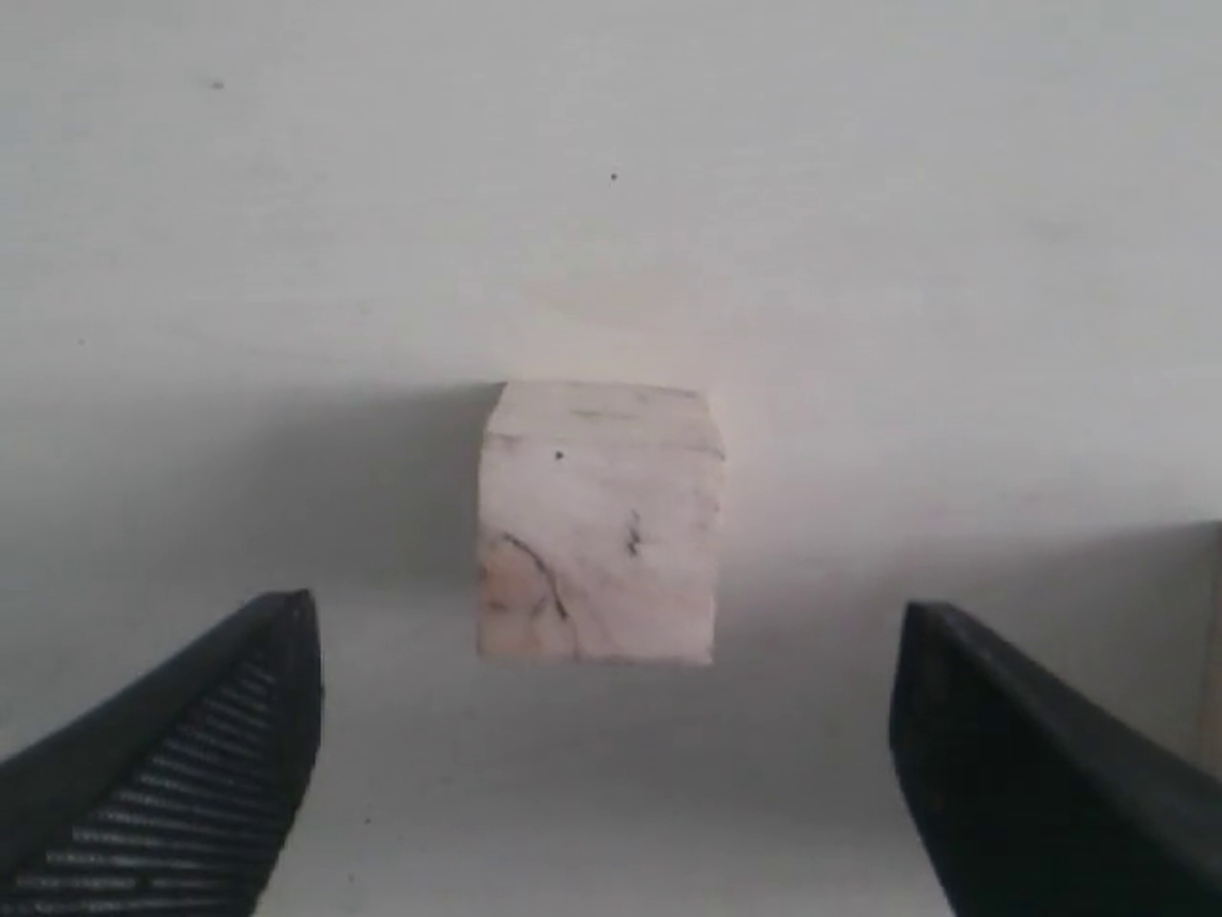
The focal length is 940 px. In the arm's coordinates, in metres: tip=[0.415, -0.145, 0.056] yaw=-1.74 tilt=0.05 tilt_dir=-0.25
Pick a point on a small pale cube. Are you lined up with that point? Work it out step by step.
Small pale cube: at (600, 476)
Going straight down, the gripper lands at: (616, 539)
Offset right in the picture ~ -0.003 m
Offset up in the picture ~ 0.010 m
Picture right, in the arm's axes = (cos(yaw), sin(yaw)) = (cos(-1.74), sin(-1.74)) = (-0.168, -0.986)
Picture up, in the arm's axes = (-sin(yaw), cos(yaw)) = (0.986, -0.168)
Move = offset right * picture right + offset up * picture up = -0.003 * (-0.168, -0.986) + 0.010 * (0.986, -0.168) = (0.010, 0.001) m
Target = tip + move = (0.415, -0.145) + (0.010, 0.001) = (0.425, -0.144) m
Distance to move = sqrt(0.010**2 + 0.001**2) = 0.010 m
Lined up (within 0.02 m)? 0.010 < 0.02, so yes
